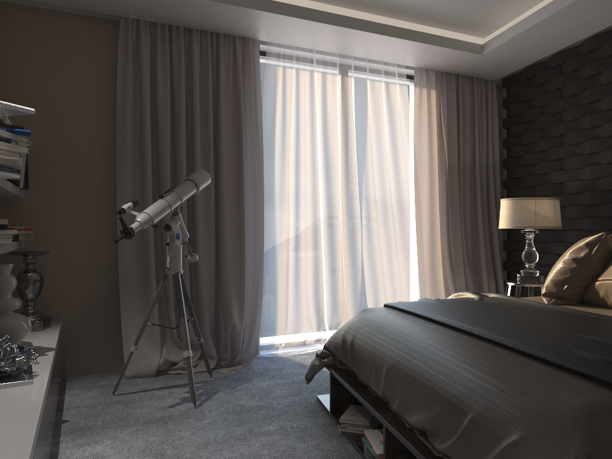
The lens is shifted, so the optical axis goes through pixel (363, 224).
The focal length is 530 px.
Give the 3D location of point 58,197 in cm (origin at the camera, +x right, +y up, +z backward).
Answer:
(-208, 18, -357)

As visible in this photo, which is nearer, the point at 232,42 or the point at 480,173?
the point at 232,42

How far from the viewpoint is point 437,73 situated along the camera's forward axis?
4.99 metres

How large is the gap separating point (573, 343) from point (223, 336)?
283 centimetres

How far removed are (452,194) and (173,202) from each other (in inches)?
107

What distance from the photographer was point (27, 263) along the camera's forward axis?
128 inches

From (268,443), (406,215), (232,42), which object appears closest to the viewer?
(268,443)

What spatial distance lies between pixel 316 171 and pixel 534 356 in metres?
2.97

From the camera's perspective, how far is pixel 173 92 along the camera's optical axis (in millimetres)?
3850

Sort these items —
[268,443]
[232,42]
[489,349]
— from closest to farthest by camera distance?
1. [489,349]
2. [268,443]
3. [232,42]

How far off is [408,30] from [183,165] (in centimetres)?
202

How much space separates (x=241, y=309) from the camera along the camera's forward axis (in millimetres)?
3881

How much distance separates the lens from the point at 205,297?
378cm

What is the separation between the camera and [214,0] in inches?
136

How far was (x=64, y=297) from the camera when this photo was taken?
358 centimetres

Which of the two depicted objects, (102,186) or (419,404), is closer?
(419,404)

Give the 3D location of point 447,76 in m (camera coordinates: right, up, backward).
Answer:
(0.81, 1.41, -5.03)

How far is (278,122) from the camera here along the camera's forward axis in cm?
427

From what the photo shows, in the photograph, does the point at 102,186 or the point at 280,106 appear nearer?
the point at 102,186

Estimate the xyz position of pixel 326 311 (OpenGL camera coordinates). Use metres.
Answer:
(-0.32, -0.72, -4.38)

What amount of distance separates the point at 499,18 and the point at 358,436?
333cm

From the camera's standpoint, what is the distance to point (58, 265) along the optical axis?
3568 mm

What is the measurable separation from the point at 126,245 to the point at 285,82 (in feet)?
5.76
